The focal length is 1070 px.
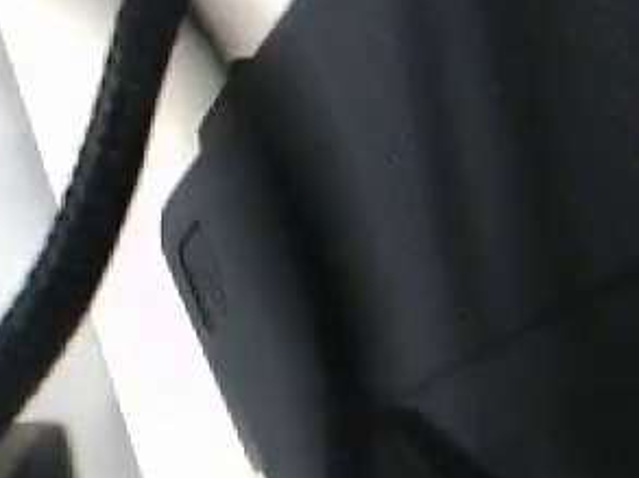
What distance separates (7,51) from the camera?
18.10 inches

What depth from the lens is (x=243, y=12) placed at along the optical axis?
0.903 feet

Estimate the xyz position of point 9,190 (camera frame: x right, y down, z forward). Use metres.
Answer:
(-0.143, -0.022, 0.486)

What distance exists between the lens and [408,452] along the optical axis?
4.06 inches

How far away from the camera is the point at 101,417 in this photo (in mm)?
477

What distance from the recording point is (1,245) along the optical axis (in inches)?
18.84

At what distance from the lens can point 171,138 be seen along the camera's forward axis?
0.33 m

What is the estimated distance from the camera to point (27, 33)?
16.90 inches

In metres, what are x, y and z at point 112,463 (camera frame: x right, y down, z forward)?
(-0.094, 0.102, 0.478)

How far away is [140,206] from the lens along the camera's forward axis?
0.37m

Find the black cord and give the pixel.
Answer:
(83, 199)
